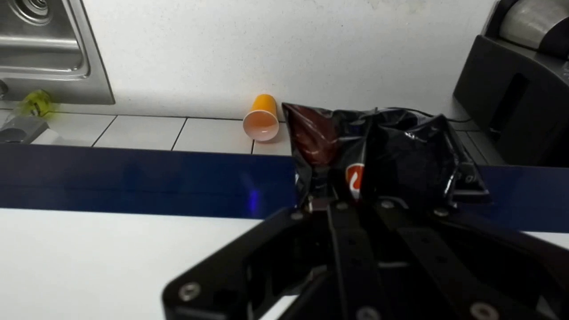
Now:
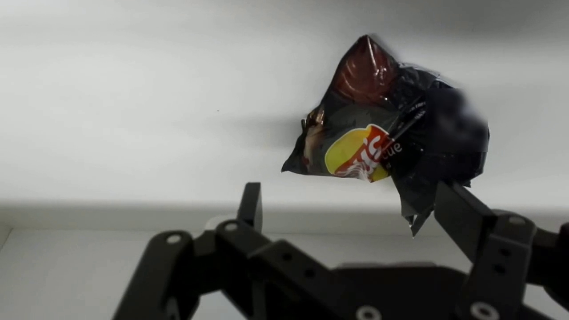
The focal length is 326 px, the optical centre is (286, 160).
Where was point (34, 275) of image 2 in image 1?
out of view
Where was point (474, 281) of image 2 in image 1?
on the gripper
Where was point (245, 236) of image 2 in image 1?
on the gripper
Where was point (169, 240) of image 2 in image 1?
on the gripper
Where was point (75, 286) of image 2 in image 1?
out of view
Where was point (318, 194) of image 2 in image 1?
out of view
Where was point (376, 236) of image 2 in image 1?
out of view
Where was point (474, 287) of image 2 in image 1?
on the gripper
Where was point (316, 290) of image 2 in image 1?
on the gripper
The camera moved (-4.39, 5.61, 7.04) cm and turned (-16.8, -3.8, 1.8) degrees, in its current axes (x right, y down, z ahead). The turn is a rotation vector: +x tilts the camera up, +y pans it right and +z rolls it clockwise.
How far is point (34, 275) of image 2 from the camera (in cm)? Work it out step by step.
Same point in image 1: out of view, so can't triangulate
Depth ≈ 39.3 cm
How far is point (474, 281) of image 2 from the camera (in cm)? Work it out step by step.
Same point in image 1: it moves with the camera, so can't triangulate
Depth ≈ 7.8 cm
